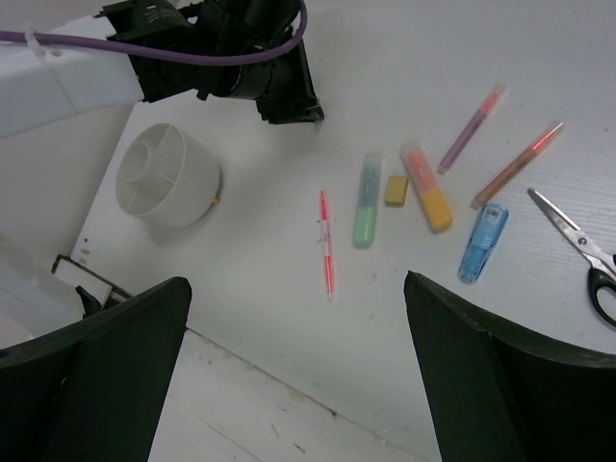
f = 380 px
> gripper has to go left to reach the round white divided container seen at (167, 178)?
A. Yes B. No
A
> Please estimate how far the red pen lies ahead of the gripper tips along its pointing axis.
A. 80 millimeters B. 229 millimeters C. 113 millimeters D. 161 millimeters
B
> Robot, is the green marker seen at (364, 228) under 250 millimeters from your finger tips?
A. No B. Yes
A
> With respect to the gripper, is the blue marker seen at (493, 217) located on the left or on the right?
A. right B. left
A
